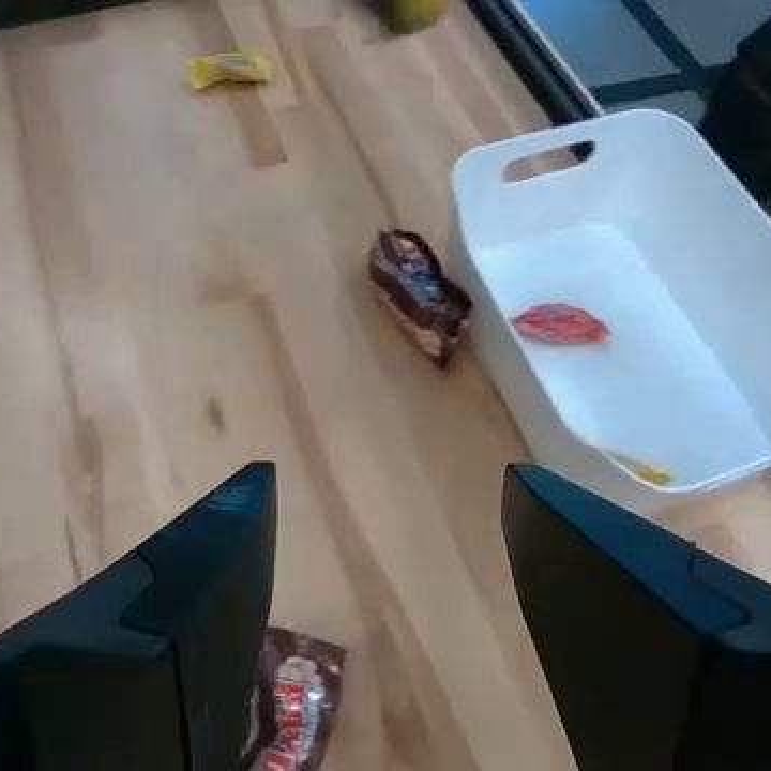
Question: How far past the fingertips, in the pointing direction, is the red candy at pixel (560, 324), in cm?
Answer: About 26.9 centimetres.

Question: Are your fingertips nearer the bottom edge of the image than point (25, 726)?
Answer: No.

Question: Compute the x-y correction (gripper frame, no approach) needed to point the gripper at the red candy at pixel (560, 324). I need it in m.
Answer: Right 0.106 metres and down 0.044 metres.

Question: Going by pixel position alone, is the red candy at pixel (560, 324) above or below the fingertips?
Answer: Above.

